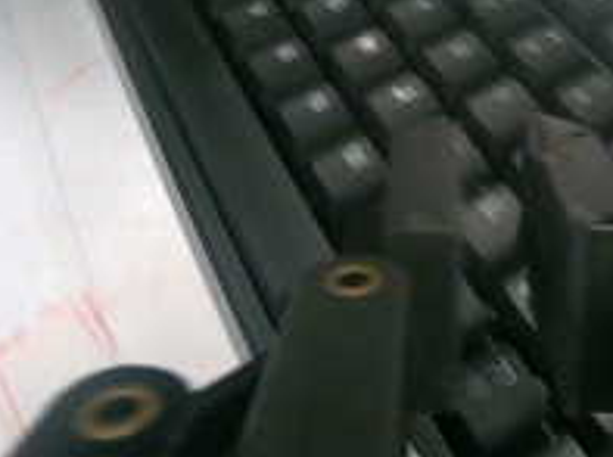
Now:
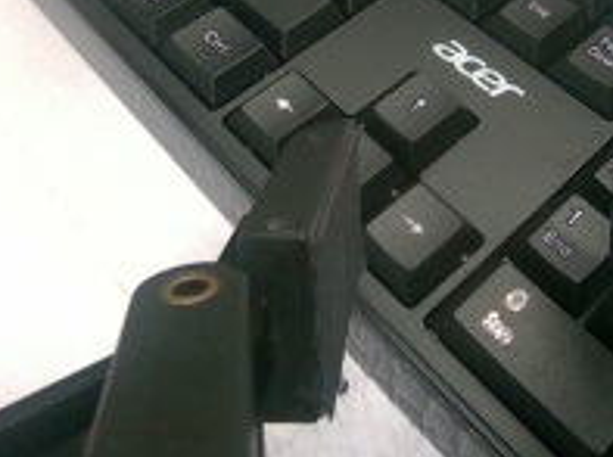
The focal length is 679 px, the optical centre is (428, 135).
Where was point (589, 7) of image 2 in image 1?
out of view
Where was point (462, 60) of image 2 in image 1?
out of view
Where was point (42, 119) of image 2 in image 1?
out of view
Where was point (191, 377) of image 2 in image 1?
on the gripper
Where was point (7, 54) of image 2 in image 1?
out of view
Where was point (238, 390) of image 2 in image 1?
on the gripper
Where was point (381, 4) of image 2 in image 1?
out of view
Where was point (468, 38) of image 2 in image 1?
out of view
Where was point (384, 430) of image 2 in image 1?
out of view
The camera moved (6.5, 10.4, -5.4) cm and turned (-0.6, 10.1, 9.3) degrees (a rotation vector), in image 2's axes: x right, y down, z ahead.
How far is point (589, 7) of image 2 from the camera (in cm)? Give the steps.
In image 1: out of view, so can't triangulate
Depth by eye ≈ 15.4 cm
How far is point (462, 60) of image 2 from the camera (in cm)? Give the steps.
In image 1: out of view, so can't triangulate
Depth by eye ≈ 14.9 cm
